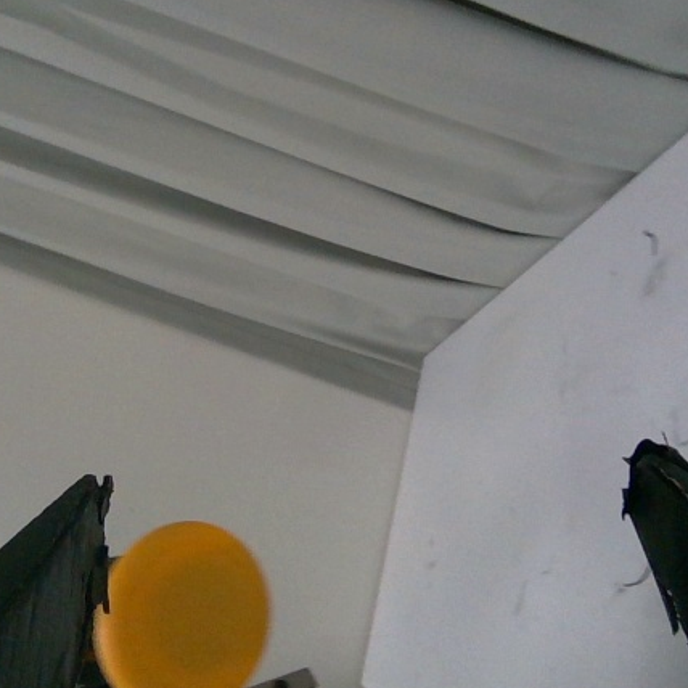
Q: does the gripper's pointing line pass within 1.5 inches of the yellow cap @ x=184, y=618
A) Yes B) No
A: B
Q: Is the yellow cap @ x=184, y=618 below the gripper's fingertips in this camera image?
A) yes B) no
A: A
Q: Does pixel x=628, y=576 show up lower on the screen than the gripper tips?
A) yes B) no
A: A
